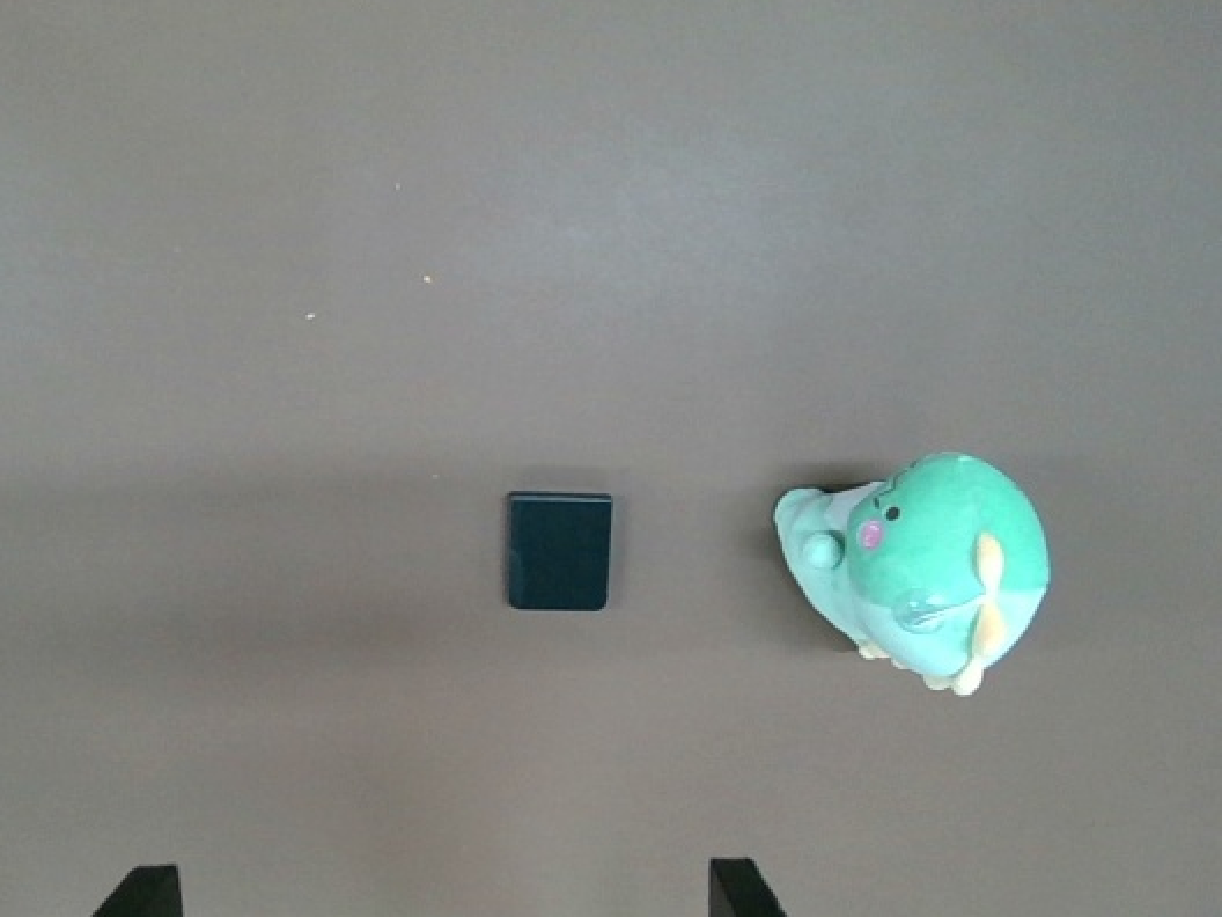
> If the image were cropped to keep only x < width / 2, would the green dinosaur plush be cut out?
yes
> Is the green dinosaur plush closer to the image's left edge than to its right edge?
no
